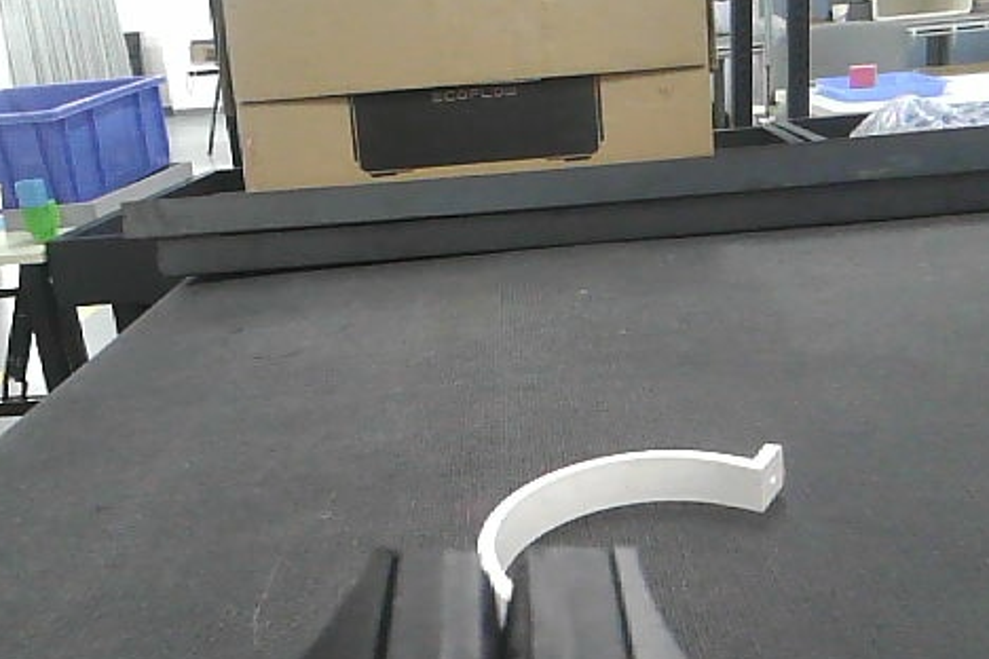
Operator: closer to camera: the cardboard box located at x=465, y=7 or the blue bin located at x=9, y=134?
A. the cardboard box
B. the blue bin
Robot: A. the cardboard box
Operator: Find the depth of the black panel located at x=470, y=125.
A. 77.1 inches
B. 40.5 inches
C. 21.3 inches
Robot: B. 40.5 inches
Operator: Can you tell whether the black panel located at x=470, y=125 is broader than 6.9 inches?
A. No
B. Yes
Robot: A. No
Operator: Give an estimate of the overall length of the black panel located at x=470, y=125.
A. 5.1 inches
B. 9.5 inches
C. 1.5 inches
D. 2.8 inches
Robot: B. 9.5 inches
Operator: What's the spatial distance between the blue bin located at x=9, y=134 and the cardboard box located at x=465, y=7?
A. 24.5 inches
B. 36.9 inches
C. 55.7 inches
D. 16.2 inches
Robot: B. 36.9 inches
